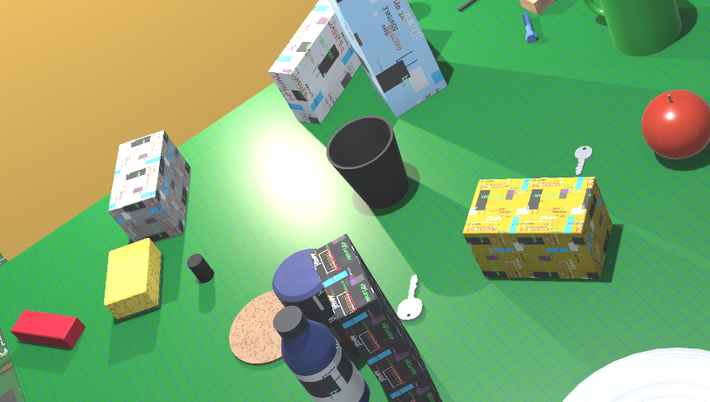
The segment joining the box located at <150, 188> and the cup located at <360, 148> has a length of 0.27 m.
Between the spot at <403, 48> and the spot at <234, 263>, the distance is 0.33 m.
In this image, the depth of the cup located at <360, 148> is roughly 1.39 m.
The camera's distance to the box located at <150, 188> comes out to 1.45 m.
